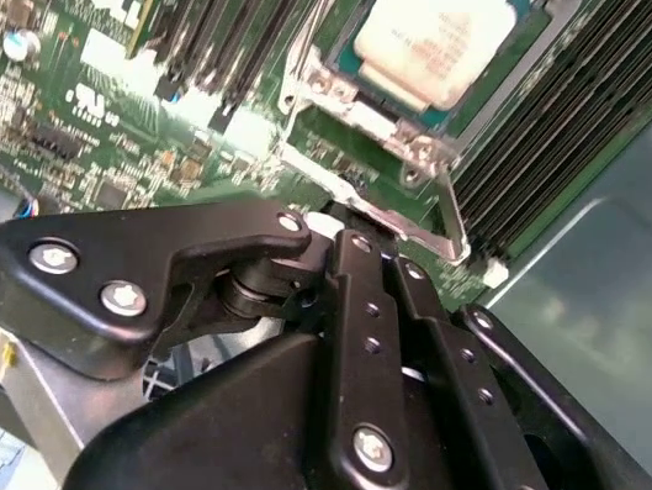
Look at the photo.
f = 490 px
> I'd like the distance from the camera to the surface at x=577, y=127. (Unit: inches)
about 7.2 in
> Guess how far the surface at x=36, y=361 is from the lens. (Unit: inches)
about 2.7 in
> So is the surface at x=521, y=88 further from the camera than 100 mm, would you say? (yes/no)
yes
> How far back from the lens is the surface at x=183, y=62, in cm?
about 16.9 cm
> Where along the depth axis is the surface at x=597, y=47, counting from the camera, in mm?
about 171 mm
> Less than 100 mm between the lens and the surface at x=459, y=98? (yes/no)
no
